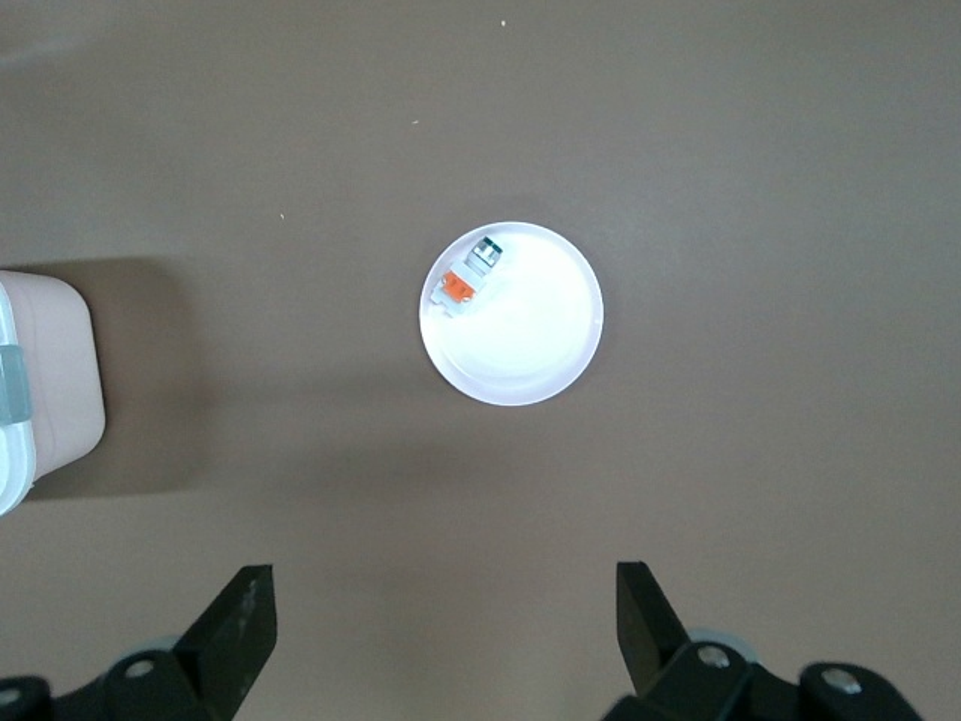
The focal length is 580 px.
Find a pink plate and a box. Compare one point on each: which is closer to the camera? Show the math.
Pink plate: pixel (539, 346), depth ≈ 60.0 cm
Box: pixel (44, 374), depth ≈ 52.3 cm
Comparison: 52.3 < 60.0
Closer: box
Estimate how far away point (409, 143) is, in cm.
58.8
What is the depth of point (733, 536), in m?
0.617
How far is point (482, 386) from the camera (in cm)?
60.4
